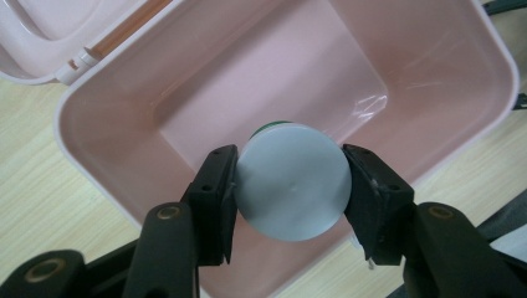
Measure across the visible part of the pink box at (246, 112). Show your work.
Physical span: about 24.0 cm
Edges: (57, 112), (507, 112)
Apparent span = 507 - 57 = 450 px
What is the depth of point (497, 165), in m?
0.299
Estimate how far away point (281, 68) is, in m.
0.259
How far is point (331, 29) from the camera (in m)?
0.256
